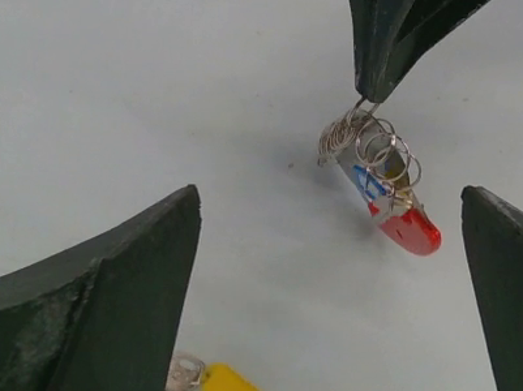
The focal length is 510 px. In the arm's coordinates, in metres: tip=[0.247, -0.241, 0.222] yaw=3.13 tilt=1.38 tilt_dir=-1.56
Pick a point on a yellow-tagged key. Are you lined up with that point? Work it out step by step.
Yellow-tagged key: at (227, 390)
Spot straight below the gripper: (377, 313)
Gap right in the image ≈ -0.096 m
Gap up in the image ≈ -0.044 m
Image right, in the arm's axes = (cos(yaw), sin(yaw)) = (cos(3.13), sin(3.13)) = (-1.000, 0.012)
Image up, in the arm's axes = (-sin(yaw), cos(yaw)) = (-0.012, -1.000)
Move = gap right · image right + gap up · image up = -0.096 · (-1.000, 0.012) + (-0.044) · (-0.012, -1.000) = (0.097, 0.043) m
Target = tip + move = (0.247, -0.241) + (0.097, 0.043) = (0.344, -0.198) m
Distance to move = √(0.097² + 0.043²) = 0.106 m
Lined up (within 0.02 m)? 0.106 ≥ 0.02, so no
